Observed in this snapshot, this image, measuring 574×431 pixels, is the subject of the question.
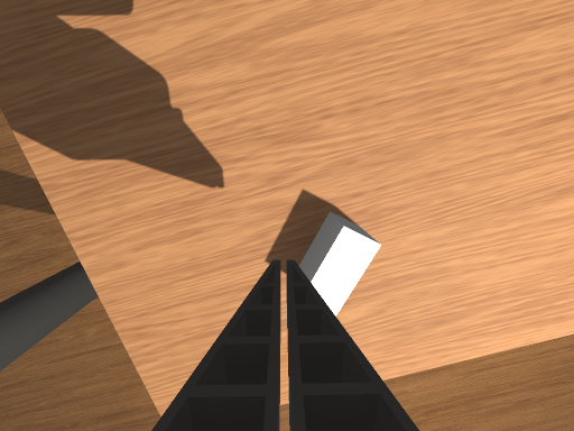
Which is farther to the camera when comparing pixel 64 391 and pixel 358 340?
pixel 64 391

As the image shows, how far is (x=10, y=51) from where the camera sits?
0.20 metres

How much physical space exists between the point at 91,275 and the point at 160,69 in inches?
8.28

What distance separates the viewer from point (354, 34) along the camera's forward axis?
19.9cm

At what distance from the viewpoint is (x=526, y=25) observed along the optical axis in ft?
0.66

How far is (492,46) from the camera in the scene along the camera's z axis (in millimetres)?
204

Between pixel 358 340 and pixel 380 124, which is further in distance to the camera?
pixel 358 340

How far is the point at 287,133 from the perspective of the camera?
21.6 centimetres

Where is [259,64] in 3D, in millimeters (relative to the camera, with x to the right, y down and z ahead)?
(-23, -128, 202)

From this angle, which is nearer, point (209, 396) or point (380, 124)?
point (209, 396)

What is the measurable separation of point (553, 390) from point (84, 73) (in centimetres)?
212.8

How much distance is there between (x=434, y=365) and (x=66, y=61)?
476mm

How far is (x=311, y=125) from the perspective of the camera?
0.21 metres

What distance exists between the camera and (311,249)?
0.768 feet

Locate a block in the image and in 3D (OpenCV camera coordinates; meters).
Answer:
(338, 259), at (0.041, 0.035, 0.190)

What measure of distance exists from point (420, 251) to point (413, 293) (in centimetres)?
4.8

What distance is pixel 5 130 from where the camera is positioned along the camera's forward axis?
87.3 cm

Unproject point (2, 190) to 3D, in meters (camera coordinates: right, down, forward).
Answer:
(-1.097, -0.097, 0.923)
